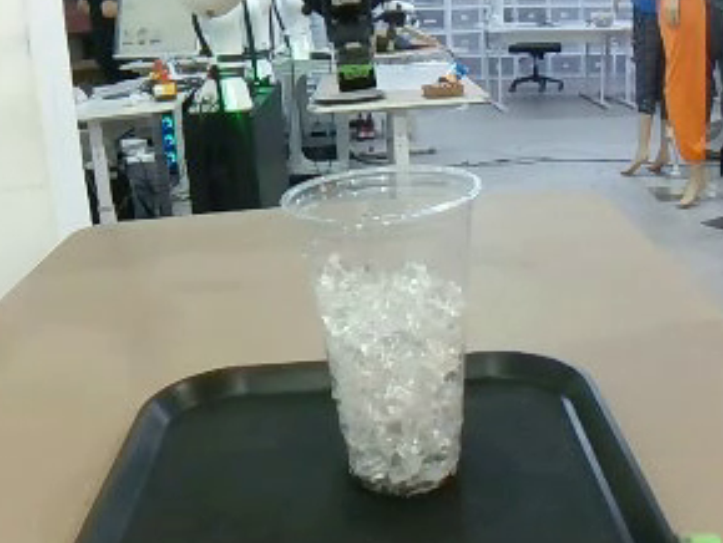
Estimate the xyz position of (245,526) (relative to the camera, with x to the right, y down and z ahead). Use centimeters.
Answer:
(-5.2, 11.6, 39.9)

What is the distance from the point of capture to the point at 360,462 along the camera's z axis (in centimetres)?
42.9

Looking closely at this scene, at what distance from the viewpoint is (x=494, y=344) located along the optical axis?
0.59 m

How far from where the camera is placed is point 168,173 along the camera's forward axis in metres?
3.62

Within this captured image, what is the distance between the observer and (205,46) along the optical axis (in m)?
3.21

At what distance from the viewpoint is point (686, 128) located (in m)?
3.98

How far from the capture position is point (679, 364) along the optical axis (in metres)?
0.53

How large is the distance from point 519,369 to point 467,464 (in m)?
0.10

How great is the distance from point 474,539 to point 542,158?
184.55 inches

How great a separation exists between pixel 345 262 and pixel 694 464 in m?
0.20

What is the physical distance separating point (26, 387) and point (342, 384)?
27.3cm

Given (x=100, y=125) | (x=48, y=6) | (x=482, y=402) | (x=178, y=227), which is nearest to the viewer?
(x=482, y=402)

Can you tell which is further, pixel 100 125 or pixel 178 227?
pixel 100 125

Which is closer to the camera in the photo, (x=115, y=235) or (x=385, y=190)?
(x=385, y=190)

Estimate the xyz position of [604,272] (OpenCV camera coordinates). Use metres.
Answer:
(0.193, 0.001, 0.706)

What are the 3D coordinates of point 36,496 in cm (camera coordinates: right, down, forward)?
(-16.8, 11.6, 43.9)

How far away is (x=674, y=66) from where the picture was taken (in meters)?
3.92

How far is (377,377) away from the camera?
16.05 inches

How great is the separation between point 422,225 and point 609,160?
15.357 ft

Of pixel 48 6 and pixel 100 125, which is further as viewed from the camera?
pixel 100 125

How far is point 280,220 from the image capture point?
36.93 inches

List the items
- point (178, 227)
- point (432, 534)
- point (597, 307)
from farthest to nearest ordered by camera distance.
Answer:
point (178, 227) > point (597, 307) > point (432, 534)

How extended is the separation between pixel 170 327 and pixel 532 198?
1.442 feet
